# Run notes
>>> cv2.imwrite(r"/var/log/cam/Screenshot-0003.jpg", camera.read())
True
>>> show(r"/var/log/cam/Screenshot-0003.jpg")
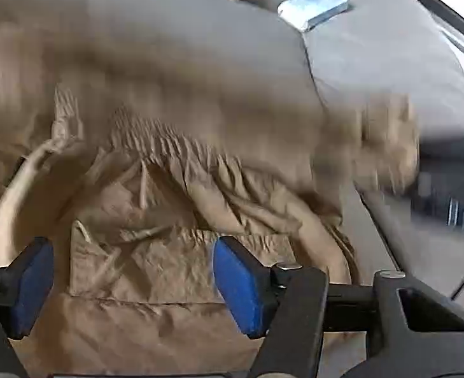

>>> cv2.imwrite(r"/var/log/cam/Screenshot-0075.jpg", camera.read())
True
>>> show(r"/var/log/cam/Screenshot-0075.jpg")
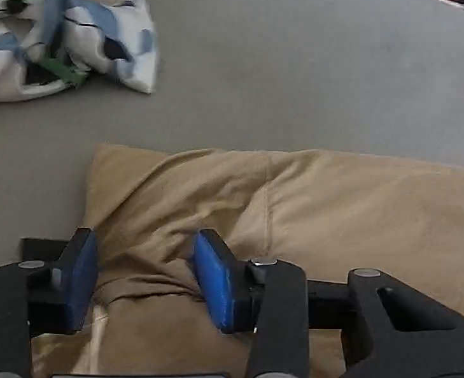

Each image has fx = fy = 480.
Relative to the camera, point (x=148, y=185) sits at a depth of 165mm.
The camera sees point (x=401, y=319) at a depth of 90mm.
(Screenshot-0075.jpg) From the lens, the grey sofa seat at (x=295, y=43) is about 323mm away.
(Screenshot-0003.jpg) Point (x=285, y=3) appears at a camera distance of 720mm.
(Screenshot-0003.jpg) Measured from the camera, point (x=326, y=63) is 659mm away.
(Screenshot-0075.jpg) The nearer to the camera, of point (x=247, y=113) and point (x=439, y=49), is point (x=247, y=113).
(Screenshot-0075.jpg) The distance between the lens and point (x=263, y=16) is 335mm.
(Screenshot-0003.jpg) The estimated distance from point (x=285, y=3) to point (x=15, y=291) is 720mm.
